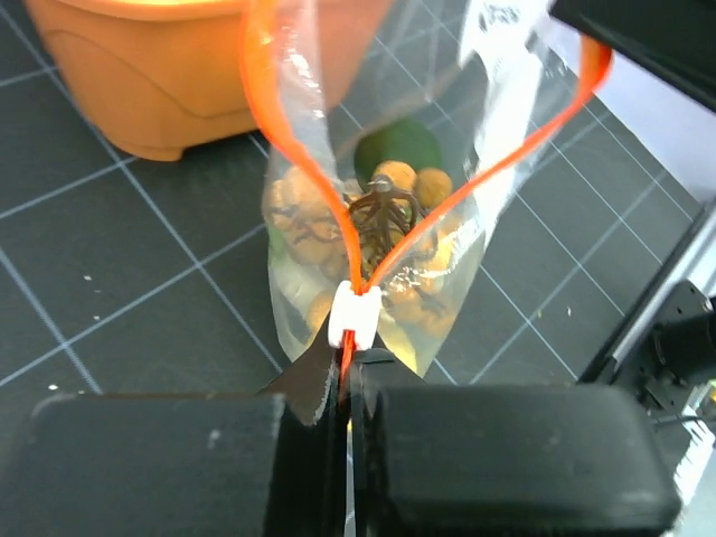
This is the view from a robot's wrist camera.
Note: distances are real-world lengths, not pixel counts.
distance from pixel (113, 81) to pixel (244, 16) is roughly 3.7 in
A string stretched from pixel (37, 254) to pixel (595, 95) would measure 26.2 in.
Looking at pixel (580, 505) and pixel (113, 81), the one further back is pixel (113, 81).
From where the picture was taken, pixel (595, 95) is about 23.6 in away.
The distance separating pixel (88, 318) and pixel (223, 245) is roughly 4.3 in.
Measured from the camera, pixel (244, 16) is 9.8 in away.
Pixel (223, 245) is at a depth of 14.0 in.
